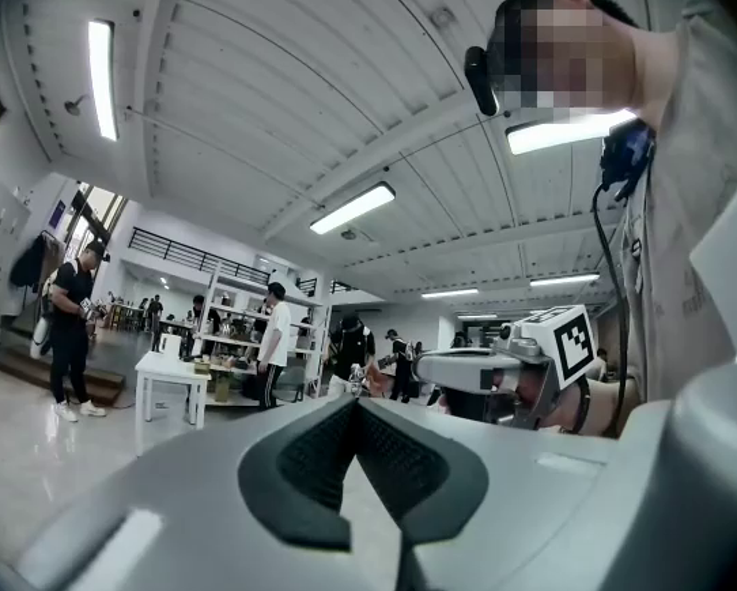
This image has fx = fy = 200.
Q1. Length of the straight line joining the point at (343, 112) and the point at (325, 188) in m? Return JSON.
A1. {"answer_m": 0.79}

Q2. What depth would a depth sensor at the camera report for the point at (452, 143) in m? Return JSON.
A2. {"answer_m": 1.51}

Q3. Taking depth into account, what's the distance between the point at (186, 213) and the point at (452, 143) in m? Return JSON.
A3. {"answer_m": 3.62}

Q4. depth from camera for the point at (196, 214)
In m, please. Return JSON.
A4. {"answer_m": 2.47}

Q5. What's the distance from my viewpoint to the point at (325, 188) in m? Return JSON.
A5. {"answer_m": 1.97}

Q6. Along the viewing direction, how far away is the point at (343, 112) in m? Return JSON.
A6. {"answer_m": 1.32}

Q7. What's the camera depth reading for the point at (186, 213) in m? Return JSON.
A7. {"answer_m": 2.35}

